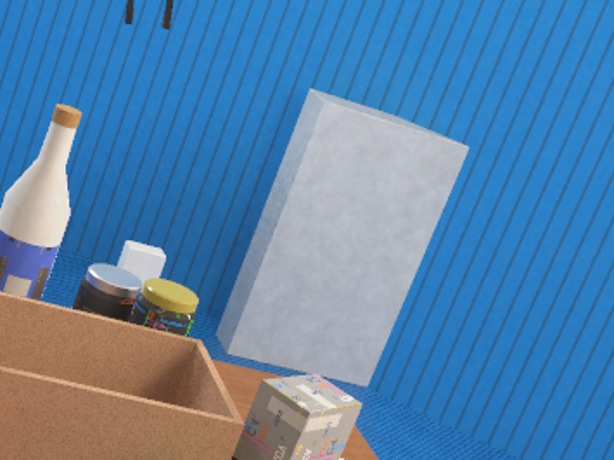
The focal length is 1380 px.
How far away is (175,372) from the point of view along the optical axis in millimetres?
1525

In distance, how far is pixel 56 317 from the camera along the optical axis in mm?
1462

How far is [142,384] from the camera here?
1519 mm

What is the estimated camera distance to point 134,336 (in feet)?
4.906

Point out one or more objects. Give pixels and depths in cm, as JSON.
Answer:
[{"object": "bottle", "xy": [33, 217], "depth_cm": 151.9}]

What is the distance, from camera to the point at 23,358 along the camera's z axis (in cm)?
146.7
